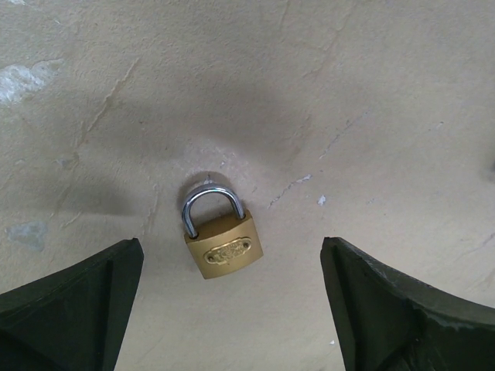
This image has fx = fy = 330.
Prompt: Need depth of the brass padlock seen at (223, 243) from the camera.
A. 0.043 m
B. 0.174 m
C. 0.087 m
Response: B

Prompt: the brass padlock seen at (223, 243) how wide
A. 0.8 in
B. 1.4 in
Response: B

